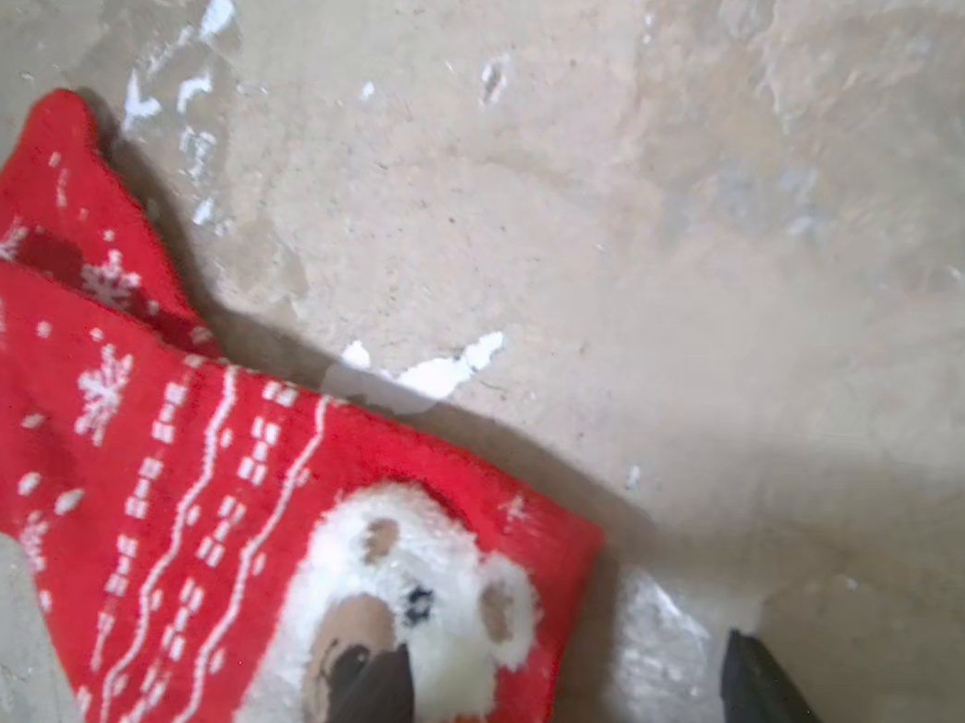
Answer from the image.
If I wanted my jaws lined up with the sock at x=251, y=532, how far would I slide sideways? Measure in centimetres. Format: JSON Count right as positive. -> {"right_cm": -6.6}
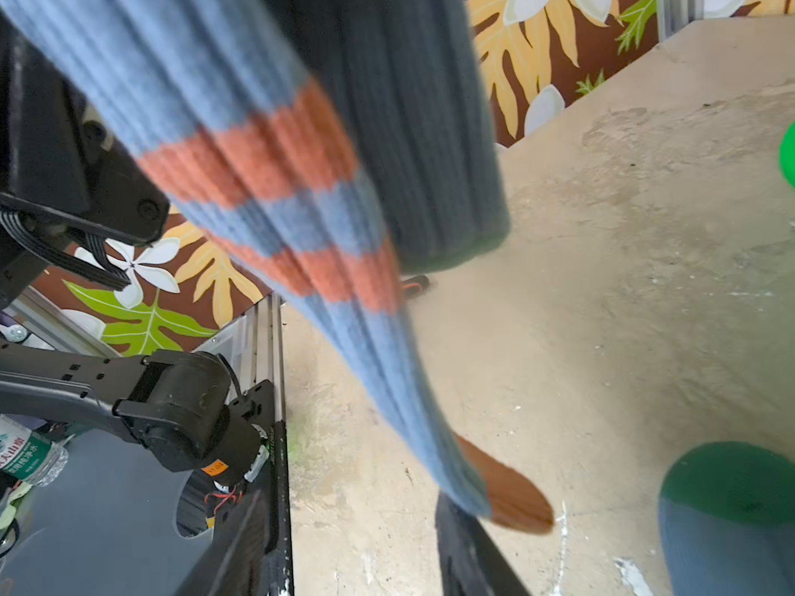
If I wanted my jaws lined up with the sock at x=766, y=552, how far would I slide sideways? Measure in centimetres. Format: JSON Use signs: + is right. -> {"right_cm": 20.7}
